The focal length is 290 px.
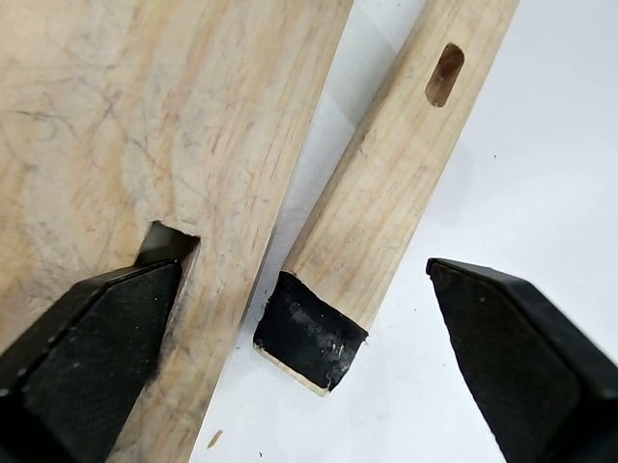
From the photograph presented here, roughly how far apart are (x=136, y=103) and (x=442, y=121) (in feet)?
0.36

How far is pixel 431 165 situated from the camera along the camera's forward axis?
0.377ft

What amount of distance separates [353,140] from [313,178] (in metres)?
0.02

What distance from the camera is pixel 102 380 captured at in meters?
0.06

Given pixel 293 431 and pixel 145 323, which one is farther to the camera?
pixel 293 431

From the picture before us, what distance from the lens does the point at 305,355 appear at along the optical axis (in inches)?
3.98

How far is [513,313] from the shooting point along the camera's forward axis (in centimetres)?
6.1

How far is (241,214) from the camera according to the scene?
0.09 m

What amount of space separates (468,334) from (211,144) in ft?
0.30

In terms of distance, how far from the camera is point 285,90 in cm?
9.7

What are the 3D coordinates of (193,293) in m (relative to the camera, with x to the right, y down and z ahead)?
(-0.034, 0.014, 0.089)

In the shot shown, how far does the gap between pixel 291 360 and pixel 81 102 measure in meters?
0.10

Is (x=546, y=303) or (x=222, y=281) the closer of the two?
(x=546, y=303)

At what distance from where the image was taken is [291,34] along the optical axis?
0.10 meters

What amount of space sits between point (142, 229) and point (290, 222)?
5.4cm

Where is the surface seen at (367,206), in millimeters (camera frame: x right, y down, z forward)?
(22, -15, 107)

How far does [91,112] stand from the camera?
8.3cm

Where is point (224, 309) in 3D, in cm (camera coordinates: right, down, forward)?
(-2.6, 1.9, 9.1)

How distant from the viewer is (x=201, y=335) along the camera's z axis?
0.09 m

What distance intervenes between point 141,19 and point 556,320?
131 millimetres

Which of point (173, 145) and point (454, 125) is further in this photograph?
point (454, 125)

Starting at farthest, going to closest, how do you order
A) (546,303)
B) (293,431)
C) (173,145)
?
(293,431) > (173,145) > (546,303)

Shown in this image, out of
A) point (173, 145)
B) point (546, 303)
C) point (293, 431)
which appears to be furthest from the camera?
point (293, 431)
